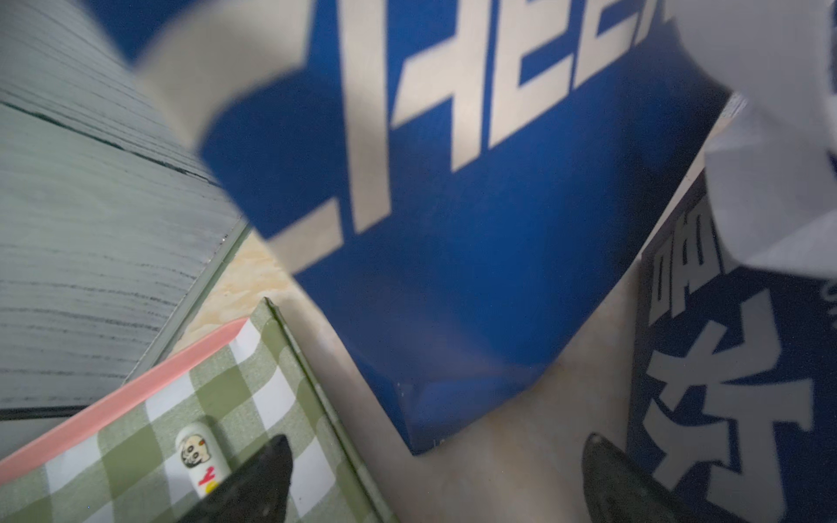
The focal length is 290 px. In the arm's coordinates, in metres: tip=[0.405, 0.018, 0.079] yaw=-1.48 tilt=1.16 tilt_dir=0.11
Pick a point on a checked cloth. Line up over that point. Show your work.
Checked cloth: pixel (158, 430)
Going straight down, the gripper lands at: (437, 473)
Offset right in the picture: about -0.146 m
Offset up in the picture: about 0.019 m
Picture right, in the arm's axes = (cos(yaw), sin(yaw)) = (cos(-1.48), sin(-1.48)) = (0.091, -0.996)
Picture up, in the arm's axes = (-sin(yaw), cos(yaw)) = (0.996, 0.091)
Move = offset right * picture right + offset up * picture up = -0.146 * (0.091, -0.996) + 0.019 * (0.996, 0.091) = (0.006, 0.147) m
Target = tip + move = (0.405, 0.018) + (0.006, 0.147) = (0.411, 0.165) m
Length of the move = sqrt(0.006^2 + 0.147^2) = 0.147 m
Lined up already (within 0.02 m)? 0.147 >= 0.02, so no
